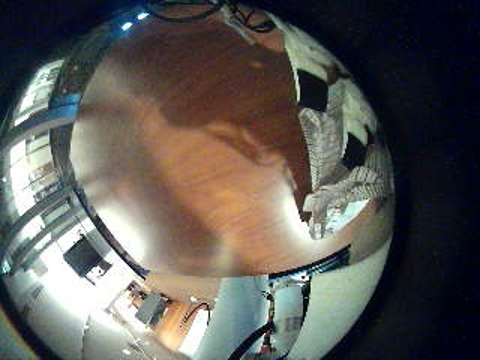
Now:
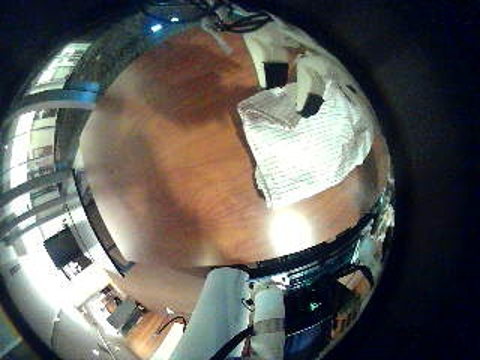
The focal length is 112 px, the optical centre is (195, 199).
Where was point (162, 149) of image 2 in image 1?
[152, 159]
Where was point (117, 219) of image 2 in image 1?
[126, 234]
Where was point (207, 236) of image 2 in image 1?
[223, 249]
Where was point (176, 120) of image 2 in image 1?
[161, 118]
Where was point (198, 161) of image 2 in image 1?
[201, 170]
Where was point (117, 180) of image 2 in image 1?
[115, 197]
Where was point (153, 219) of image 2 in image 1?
[162, 235]
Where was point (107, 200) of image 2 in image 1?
[111, 216]
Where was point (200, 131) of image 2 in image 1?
[196, 128]
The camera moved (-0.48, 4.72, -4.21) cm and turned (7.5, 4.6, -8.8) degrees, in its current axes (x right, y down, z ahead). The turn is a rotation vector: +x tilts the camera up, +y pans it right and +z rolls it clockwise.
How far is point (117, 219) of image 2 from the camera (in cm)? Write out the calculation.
Same point in image 1: (126, 234)
Lens distortion: too large to triangulate
Estimated depth ≈ 33.2 cm
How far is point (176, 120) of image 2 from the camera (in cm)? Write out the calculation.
Same point in image 1: (161, 118)
Lens distortion: too large to triangulate
Estimated depth ≈ 17.5 cm
